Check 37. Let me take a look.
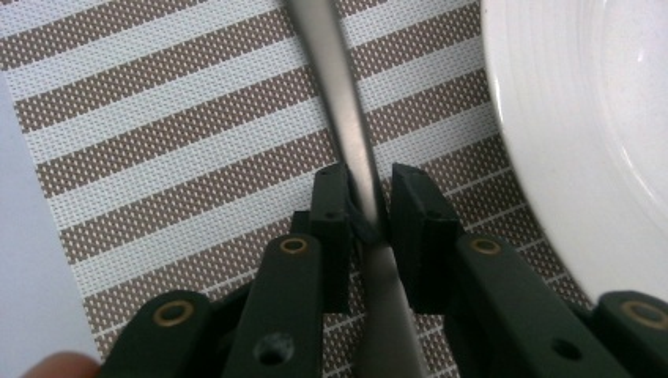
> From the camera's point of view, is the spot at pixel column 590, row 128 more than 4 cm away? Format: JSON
{"result": true}
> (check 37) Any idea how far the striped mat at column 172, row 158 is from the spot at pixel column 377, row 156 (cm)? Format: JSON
{"result_cm": 6.6}
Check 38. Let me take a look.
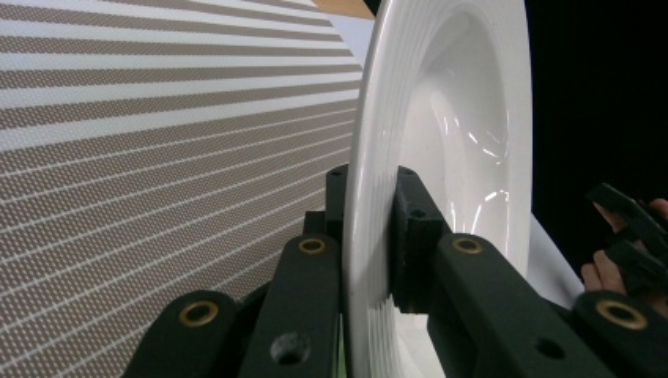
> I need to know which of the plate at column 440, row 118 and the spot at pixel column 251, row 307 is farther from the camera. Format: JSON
{"result": "plate at column 440, row 118"}
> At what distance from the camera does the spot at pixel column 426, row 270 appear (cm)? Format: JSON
{"result_cm": 8.1}
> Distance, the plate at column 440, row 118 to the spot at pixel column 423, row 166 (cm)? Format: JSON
{"result_cm": 3.0}
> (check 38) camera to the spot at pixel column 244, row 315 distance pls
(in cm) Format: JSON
{"result_cm": 6.5}
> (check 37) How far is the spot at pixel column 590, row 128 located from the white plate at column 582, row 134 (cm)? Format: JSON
{"result_cm": 0.4}
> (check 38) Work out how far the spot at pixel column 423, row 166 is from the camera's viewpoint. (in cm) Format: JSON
{"result_cm": 16.6}
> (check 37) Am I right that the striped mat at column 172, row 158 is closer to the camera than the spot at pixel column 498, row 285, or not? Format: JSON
{"result": false}
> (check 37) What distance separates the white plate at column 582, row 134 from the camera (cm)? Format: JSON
{"result_cm": 8.4}
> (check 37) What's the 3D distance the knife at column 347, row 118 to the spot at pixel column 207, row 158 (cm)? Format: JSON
{"result_cm": 4.7}
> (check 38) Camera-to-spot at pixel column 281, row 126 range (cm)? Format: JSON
{"result_cm": 27.7}
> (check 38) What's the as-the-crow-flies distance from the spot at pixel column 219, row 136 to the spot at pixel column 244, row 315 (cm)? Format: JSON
{"result_cm": 18.9}
